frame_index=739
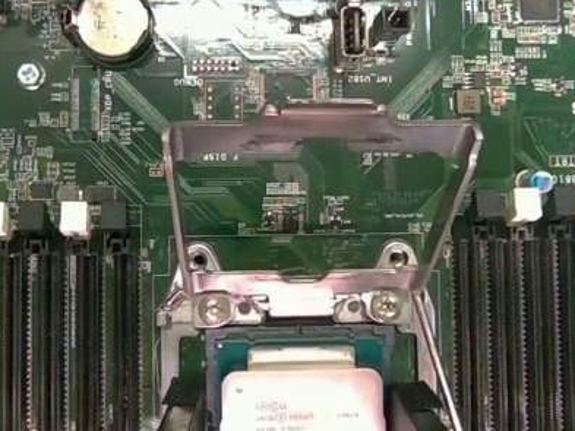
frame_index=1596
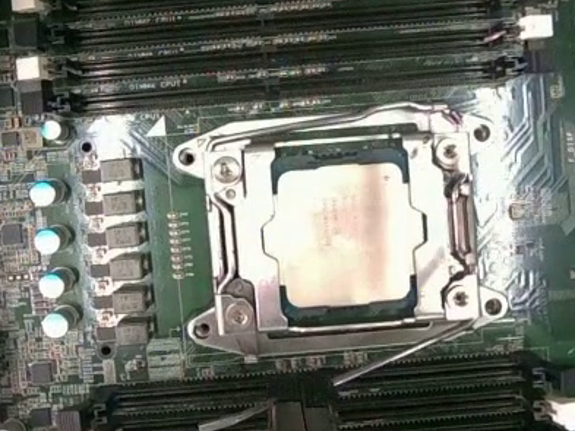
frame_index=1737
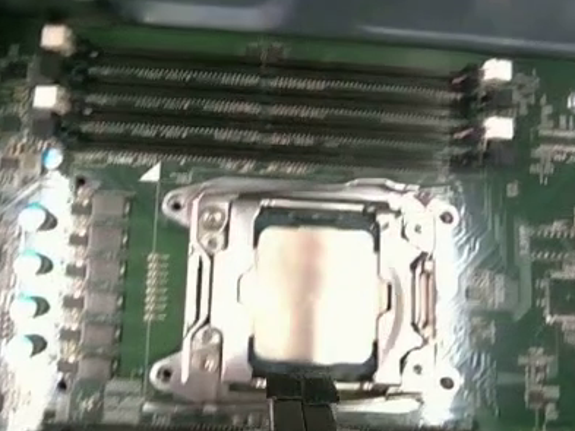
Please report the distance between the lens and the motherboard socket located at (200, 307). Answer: around 19.2 centimeters
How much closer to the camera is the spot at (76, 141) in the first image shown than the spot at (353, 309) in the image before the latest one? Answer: 2.7 centimeters
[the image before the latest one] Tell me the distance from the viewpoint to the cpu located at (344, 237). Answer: around 18.3 centimeters
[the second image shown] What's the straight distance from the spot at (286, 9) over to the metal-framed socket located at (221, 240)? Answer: around 7.7 centimeters
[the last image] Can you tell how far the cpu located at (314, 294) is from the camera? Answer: around 19.3 centimeters
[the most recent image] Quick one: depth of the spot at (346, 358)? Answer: around 19.4 centimeters
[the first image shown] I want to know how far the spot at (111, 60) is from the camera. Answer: around 15.7 centimeters
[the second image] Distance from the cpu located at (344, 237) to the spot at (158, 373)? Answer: around 7.6 centimeters
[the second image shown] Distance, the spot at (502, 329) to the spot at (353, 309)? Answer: around 5.1 centimeters
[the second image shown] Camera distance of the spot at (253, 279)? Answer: around 18.4 centimeters
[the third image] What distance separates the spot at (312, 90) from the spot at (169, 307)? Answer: around 9.1 centimeters
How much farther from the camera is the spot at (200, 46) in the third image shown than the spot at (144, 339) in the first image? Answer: 4.4 centimeters
